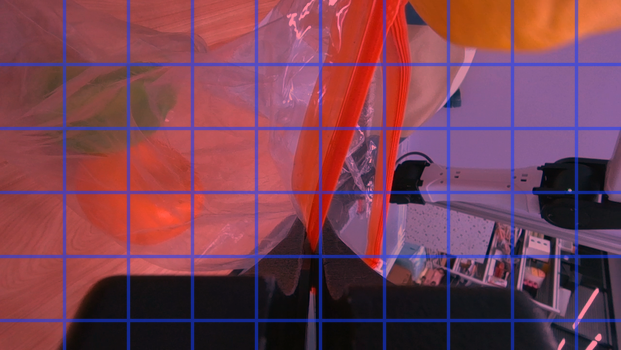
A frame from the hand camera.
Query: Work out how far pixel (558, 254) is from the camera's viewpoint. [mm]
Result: 4007 mm.
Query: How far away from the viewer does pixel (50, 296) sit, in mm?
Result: 247 mm.
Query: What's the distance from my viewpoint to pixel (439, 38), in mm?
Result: 511 mm.
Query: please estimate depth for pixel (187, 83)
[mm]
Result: 298 mm.
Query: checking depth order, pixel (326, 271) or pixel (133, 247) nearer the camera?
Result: Pixel (326, 271).
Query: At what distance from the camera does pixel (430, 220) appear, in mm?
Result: 2891 mm.
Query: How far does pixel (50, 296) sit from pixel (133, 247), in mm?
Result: 67 mm.
